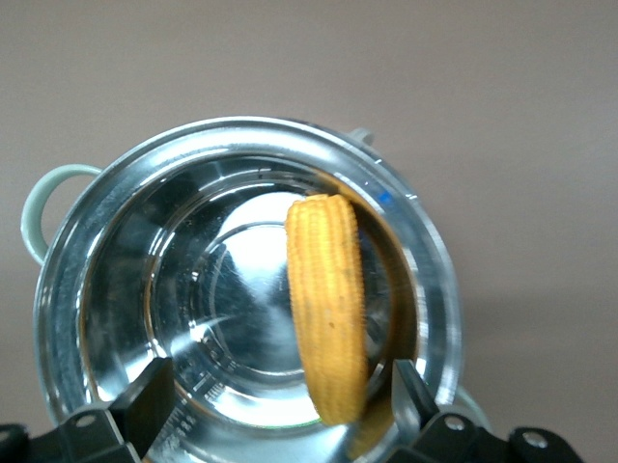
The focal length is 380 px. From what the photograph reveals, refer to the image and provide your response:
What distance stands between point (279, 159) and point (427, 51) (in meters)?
0.207

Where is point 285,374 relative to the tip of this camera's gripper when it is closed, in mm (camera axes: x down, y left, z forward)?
(56, 10, 139)

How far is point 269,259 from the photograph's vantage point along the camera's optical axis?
307 millimetres

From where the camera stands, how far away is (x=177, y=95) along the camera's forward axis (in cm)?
35.3

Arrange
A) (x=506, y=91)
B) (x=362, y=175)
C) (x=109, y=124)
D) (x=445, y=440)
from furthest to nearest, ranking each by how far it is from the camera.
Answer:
(x=109, y=124) > (x=506, y=91) > (x=362, y=175) > (x=445, y=440)

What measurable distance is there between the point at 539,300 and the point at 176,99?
37.5 cm

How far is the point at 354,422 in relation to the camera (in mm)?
225

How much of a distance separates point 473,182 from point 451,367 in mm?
184

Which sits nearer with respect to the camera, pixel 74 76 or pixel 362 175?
pixel 362 175

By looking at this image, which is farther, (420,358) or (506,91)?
(506,91)

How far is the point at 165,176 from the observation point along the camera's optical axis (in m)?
0.219

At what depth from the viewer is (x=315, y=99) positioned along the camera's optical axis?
1.116 ft

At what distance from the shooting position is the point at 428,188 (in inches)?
12.97

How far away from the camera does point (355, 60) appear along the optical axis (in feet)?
1.109

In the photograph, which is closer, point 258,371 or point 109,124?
point 258,371

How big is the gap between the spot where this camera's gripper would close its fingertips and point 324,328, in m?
0.043

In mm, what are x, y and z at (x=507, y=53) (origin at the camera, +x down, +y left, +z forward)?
(-158, -173, 326)

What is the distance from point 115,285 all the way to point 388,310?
180 millimetres

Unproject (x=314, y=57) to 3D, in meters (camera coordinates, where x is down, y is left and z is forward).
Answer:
(-0.161, -0.003, 0.341)

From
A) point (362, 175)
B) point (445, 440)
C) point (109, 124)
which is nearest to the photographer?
point (445, 440)

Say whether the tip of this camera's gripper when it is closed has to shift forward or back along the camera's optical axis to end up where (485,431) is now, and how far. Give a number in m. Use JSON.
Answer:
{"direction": "back", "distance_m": 0.058}

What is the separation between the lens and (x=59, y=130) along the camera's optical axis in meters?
0.363

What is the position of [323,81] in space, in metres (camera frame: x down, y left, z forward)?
(-0.138, -0.011, 0.340)

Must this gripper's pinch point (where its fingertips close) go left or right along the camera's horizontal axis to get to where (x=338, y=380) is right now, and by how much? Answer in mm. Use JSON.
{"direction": "right", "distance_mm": 26}

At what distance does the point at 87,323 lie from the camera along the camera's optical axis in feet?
0.743

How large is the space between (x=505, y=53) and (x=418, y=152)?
0.116 m

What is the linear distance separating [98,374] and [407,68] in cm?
33.7
